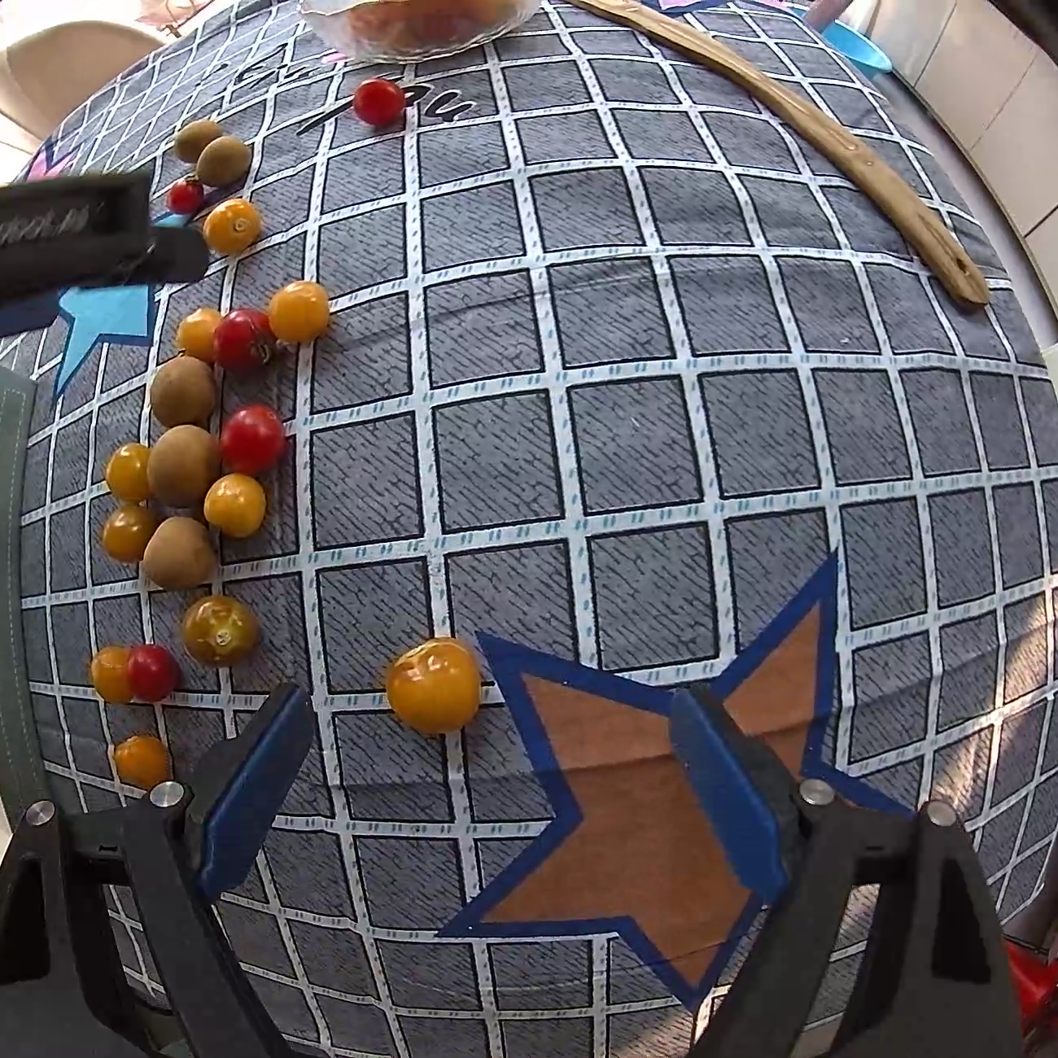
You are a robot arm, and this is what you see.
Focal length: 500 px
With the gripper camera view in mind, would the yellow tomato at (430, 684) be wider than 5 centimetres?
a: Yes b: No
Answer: b
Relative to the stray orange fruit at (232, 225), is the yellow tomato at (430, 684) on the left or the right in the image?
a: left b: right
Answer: b
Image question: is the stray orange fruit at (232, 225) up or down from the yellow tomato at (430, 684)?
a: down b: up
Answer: b
